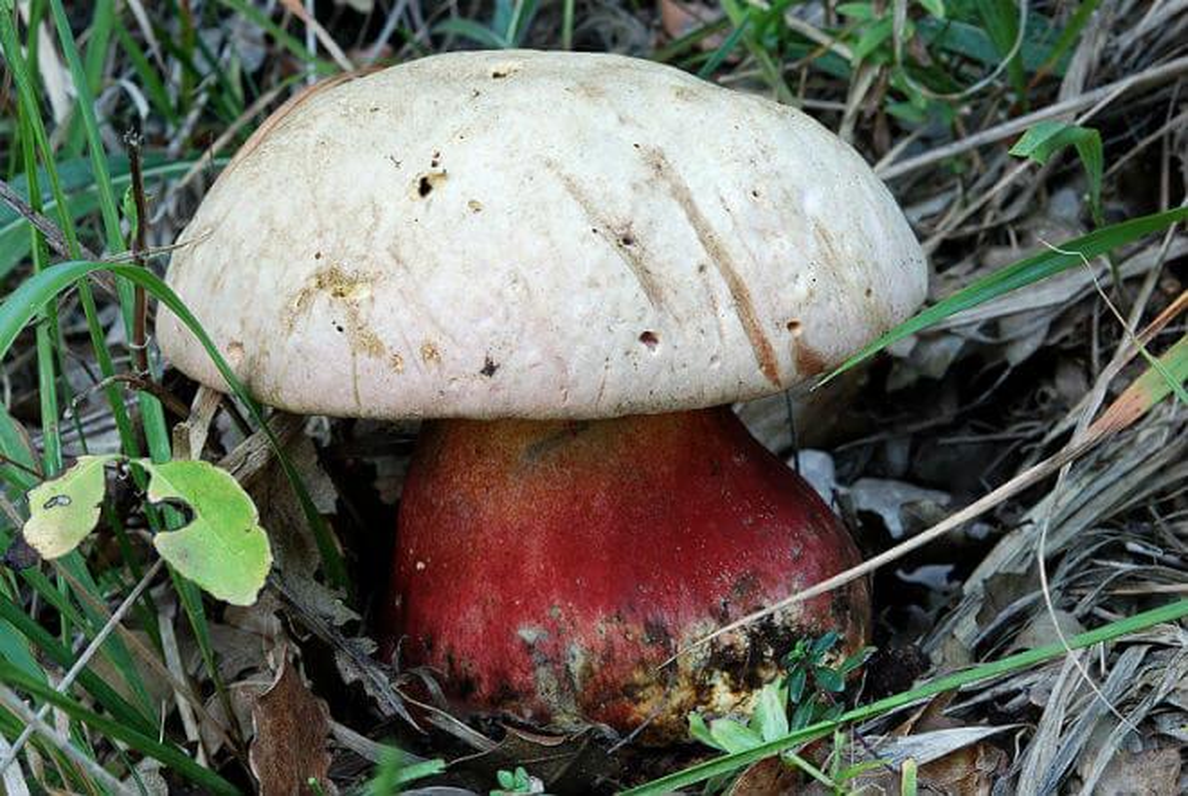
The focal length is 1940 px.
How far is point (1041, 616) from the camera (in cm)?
47.3
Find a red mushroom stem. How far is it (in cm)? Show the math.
Pixel: (609, 566)
Edges: (396, 562), (864, 584)
Size in the image = sqrt((864 - 396)^2 + (584 - 562)^2) = 469 px
Real size ≈ 11.0 cm
Depth = focal length * real size / size in the image = 1940 * 11.0 / 469 = 45.5 cm
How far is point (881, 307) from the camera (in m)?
0.431
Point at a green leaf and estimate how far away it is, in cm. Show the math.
Pixel: (211, 530)
Edges: (170, 461), (254, 600)
Size in the image = sqrt((254 - 170)^2 + (600 - 461)^2) = 162 px
Real size ≈ 3.1 cm
Depth = focal length * real size / size in the image = 1940 * 3.1 / 162 = 37.1 cm
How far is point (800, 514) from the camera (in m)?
0.482
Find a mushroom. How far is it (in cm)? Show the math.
Pixel: (564, 355)
Edges: (342, 85), (791, 642)
Size in the image = sqrt((791 - 342)^2 + (642 - 85)^2) = 715 px
Real size ≈ 15.6 cm
Depth = focal length * real size / size in the image = 1940 * 15.6 / 715 = 42.3 cm
